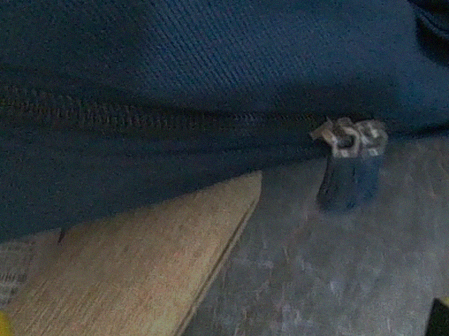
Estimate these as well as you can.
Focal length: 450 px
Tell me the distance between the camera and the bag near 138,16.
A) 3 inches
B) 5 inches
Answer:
A
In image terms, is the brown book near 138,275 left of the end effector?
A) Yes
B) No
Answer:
A
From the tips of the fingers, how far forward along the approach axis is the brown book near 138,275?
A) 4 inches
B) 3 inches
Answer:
B
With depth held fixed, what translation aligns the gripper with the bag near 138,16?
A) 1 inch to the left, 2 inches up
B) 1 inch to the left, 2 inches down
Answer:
A
